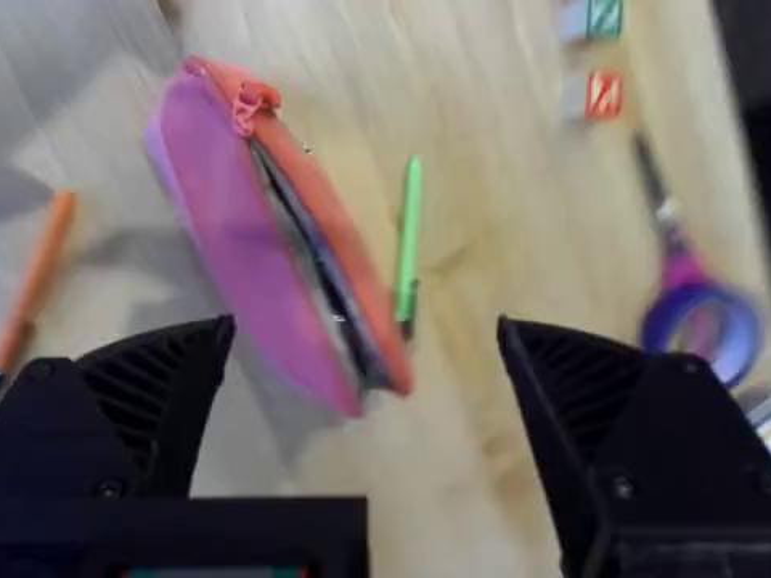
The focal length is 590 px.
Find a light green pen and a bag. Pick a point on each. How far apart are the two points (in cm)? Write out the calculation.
Light green pen: pixel (412, 185), depth ≈ 40.9 cm
Bag: pixel (277, 238), depth ≈ 30.7 cm
Gap in the image plane ≈ 9.1 cm
Depth gap = 40.9 - 30.7 = 10.2 cm
Distance = √(gap in the image plane² + depth gap²) = √(9.1² + 10.2²) = 13.7 cm
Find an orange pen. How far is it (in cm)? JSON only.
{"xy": [61, 206], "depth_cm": 34.4}
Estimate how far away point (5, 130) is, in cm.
33.7
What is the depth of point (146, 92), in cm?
35.7
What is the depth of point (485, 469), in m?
0.461
